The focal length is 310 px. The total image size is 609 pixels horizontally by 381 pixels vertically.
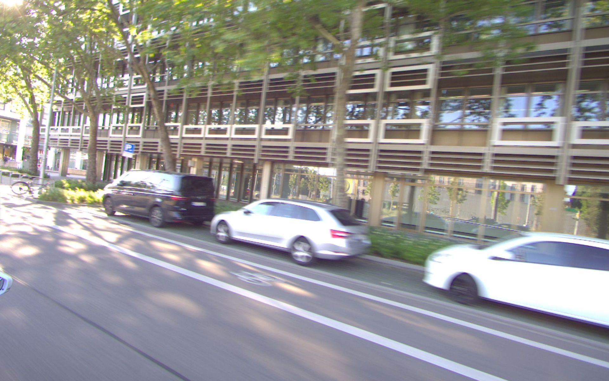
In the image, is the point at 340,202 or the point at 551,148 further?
the point at 551,148

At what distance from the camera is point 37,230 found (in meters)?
7.72

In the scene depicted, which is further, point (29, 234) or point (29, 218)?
point (29, 218)

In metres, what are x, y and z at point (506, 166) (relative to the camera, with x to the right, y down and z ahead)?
(8.21, -1.29, 12.82)

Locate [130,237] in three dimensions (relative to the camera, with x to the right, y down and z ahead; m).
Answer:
(-4.68, 1.00, 8.33)

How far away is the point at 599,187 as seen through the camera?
1258 cm

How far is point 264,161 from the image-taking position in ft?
67.3

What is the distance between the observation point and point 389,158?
1639 centimetres

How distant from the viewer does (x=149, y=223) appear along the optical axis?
11735 millimetres

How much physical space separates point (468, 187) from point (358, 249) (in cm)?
984

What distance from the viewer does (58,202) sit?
13.9 metres

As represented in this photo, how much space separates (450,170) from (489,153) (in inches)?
62.9

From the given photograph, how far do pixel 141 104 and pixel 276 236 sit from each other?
23.8 metres

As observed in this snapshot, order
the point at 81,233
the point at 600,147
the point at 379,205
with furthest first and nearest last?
1. the point at 379,205
2. the point at 600,147
3. the point at 81,233

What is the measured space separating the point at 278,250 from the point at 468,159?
1079cm

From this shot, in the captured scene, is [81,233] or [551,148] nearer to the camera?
[81,233]

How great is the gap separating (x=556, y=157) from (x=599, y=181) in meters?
1.66

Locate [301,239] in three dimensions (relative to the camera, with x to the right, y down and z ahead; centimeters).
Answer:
(-12, 96, 780)

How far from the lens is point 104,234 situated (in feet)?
27.2

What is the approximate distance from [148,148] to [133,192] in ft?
52.3

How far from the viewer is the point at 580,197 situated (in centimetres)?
1532

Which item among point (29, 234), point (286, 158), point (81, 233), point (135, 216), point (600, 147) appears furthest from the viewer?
point (286, 158)

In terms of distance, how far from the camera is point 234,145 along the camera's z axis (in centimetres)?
2060
